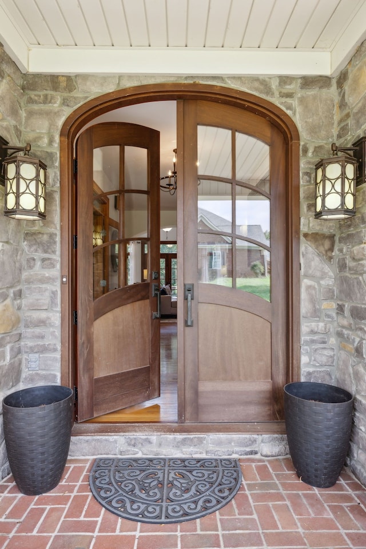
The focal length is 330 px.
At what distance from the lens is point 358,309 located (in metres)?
2.11

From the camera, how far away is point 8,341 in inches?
85.6

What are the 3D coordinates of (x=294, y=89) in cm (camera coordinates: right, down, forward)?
(83, -137, 242)

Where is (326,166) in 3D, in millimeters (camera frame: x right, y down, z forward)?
(933, -702, 2131)

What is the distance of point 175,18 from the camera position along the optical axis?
2051 millimetres

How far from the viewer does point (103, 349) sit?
104 inches

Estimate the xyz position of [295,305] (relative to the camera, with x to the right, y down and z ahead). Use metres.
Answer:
(0.82, 0.22, 2.38)

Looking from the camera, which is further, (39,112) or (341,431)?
(39,112)

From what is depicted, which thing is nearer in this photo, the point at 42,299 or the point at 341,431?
the point at 341,431

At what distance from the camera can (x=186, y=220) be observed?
2.47m

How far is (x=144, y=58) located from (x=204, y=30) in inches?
17.9

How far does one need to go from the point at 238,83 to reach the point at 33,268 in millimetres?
2016

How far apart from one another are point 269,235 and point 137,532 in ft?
6.62

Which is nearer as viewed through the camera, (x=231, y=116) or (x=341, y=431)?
(x=341, y=431)

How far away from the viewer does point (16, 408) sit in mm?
1846

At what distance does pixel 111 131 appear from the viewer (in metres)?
2.73

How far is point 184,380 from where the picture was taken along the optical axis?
246 cm

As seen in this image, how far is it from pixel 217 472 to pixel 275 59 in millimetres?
2864

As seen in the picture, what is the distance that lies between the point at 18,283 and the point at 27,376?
67cm

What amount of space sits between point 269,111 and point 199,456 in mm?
2540

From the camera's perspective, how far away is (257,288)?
98.7 inches
